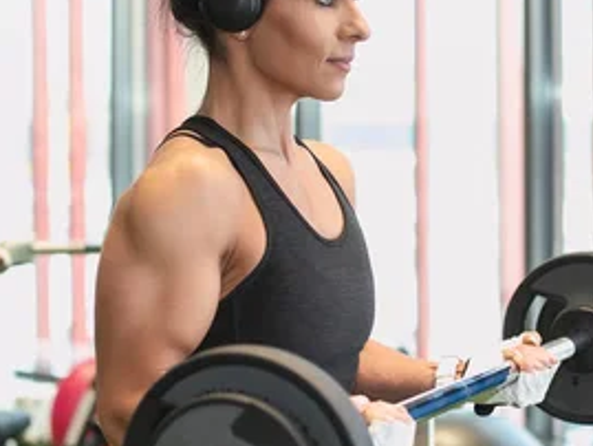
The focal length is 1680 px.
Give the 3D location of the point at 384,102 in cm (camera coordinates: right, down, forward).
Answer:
(19, -26, 367)

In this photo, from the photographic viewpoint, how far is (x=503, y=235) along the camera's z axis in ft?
14.6

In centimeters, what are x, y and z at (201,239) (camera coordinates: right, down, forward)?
(-9, 2, 164)

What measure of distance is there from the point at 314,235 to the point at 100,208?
4.43 ft

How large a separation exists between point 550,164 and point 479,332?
1.84 ft

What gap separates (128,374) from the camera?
1638 mm

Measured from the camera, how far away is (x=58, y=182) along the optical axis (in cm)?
291

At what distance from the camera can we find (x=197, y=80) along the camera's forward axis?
277 cm

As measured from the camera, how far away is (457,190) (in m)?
4.35

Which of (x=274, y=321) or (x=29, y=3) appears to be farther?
(x=29, y=3)

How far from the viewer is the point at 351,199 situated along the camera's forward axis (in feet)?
6.39

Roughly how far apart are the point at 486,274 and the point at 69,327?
63.4 inches

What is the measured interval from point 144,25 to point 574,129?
5.81ft

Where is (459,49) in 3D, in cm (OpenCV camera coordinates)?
(42, -45, 433)

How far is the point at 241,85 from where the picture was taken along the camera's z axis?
5.88 feet

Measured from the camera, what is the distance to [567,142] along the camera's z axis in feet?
14.9

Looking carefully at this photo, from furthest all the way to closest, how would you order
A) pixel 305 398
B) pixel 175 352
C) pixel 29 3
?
pixel 29 3
pixel 175 352
pixel 305 398

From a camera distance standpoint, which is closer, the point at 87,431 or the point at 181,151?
the point at 181,151

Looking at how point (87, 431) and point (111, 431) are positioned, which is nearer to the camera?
point (111, 431)

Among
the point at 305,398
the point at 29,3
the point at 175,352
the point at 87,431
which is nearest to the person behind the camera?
the point at 305,398

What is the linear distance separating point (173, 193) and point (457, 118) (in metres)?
2.83

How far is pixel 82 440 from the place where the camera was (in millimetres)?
3978

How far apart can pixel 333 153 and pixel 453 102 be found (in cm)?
240
